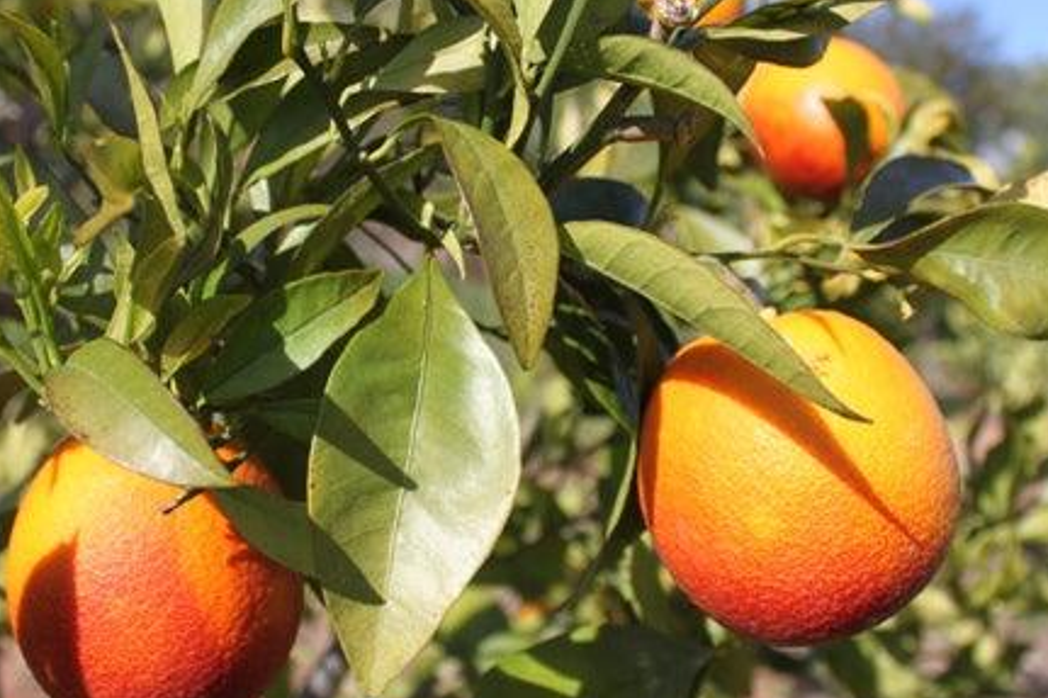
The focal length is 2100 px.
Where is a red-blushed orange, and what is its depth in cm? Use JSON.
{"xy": [798, 485], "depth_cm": 48.1}
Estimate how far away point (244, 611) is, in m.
0.478
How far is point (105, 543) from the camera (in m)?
0.470
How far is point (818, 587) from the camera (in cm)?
48.6
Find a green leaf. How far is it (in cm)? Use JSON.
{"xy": [412, 473], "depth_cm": 43.6}
